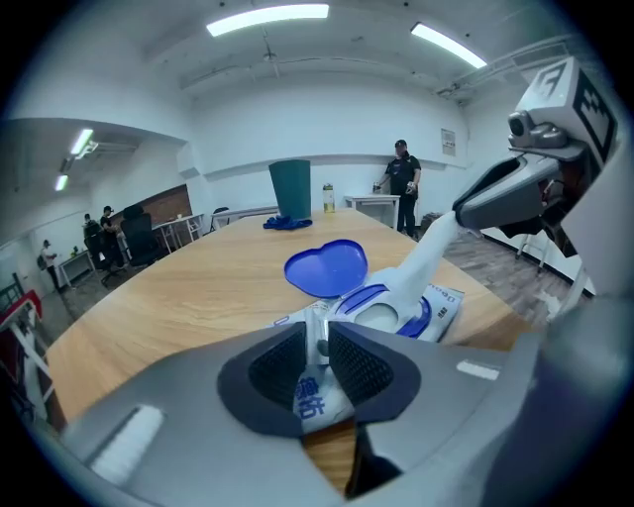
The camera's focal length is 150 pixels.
Q1. In this image, which is closer: point (411, 156) or point (432, 241)?
A1. Point (432, 241).

Q2. In this image, which is closer: the white wet wipe at (421, 262) or point (258, 200)?
A2. The white wet wipe at (421, 262).

Q3. In this image, which is closer: point (281, 111) or point (294, 194)?
A3. Point (294, 194).

Q4. depth from camera for point (225, 223)
A4. 8 feet.

Q5. What's the z-distance of point (349, 156) from the camera?
A5. 8 feet.

